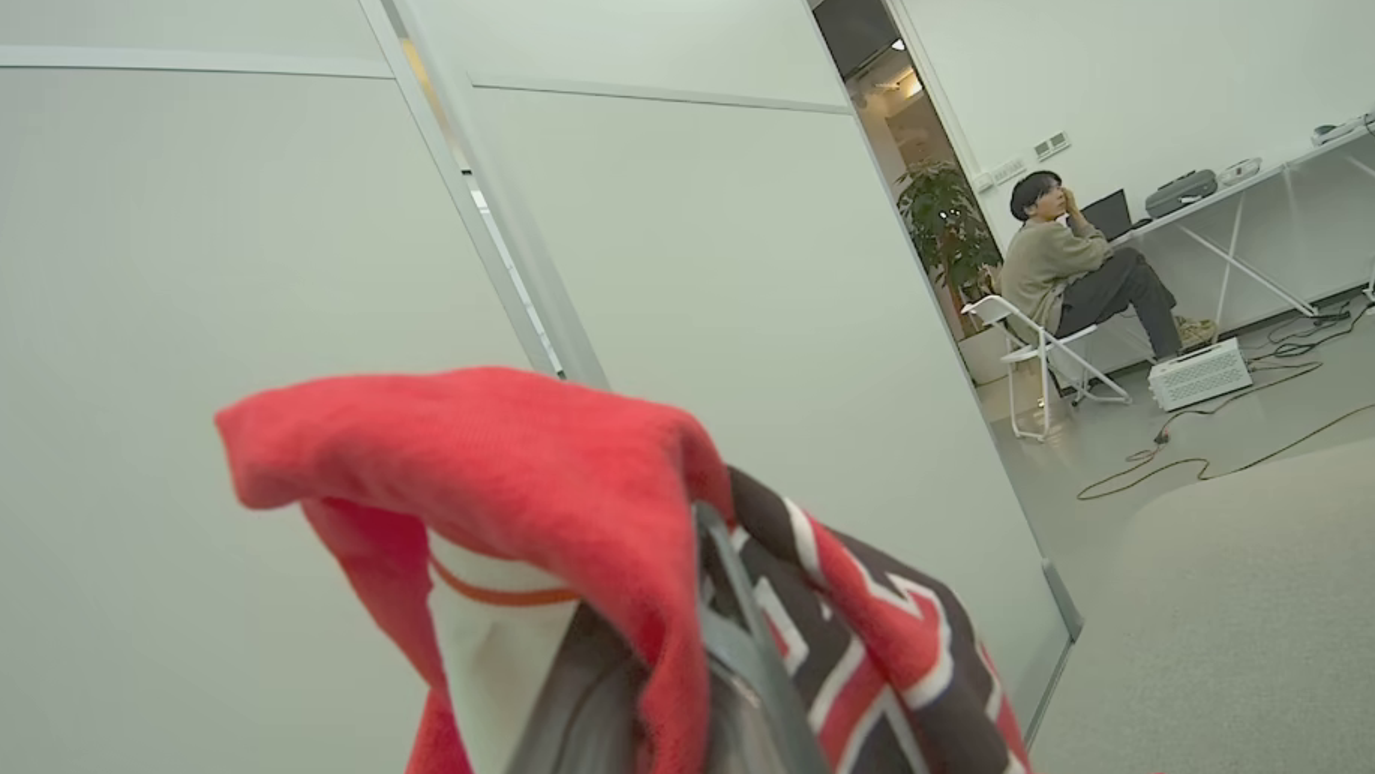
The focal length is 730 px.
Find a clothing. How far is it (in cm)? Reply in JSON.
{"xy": [1126, 285], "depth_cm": 298.1}
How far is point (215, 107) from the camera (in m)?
0.61
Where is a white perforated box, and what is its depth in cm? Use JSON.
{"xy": [1200, 375], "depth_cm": 270.1}
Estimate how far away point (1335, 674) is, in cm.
59.4
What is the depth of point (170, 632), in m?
0.46
